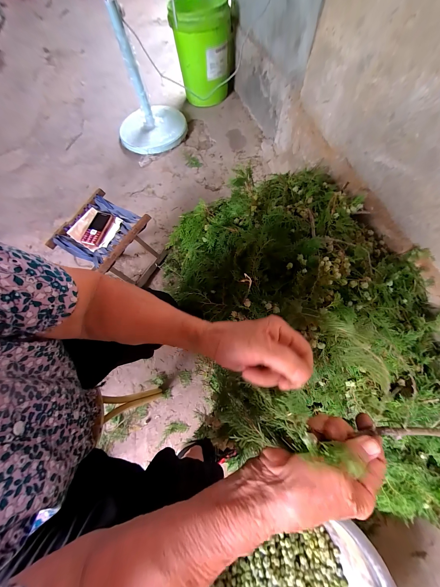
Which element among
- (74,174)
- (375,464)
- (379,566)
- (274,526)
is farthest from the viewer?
(74,174)

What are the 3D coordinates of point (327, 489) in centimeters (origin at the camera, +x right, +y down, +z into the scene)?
(8.6, 15.6, 15.6)

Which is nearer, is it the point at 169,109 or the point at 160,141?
the point at 160,141

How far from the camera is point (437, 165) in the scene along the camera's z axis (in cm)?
44.7

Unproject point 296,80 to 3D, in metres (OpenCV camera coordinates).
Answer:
(0.310, -0.864, 0.795)

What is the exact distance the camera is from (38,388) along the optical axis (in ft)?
0.76

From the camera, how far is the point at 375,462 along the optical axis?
0.18 m

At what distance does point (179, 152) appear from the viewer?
40.66 inches

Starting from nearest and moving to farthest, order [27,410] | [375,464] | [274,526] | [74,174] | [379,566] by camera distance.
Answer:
1. [274,526]
2. [375,464]
3. [27,410]
4. [379,566]
5. [74,174]

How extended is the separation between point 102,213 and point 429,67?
35.28 inches

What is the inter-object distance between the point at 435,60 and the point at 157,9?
1845 mm

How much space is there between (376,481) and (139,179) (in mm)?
1241

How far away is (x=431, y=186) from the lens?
47.4 cm

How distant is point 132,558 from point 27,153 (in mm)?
1583

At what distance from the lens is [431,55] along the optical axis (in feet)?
1.40

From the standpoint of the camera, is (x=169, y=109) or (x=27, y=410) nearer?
(x=27, y=410)

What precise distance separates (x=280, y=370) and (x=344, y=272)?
0.34 meters

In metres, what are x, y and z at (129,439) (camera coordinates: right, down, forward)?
(-0.284, 0.458, 0.614)

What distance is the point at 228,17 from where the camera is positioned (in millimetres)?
995

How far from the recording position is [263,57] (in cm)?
86.7

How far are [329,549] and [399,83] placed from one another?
3.831 ft

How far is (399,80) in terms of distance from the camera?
472 millimetres

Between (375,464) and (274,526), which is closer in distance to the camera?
(274,526)
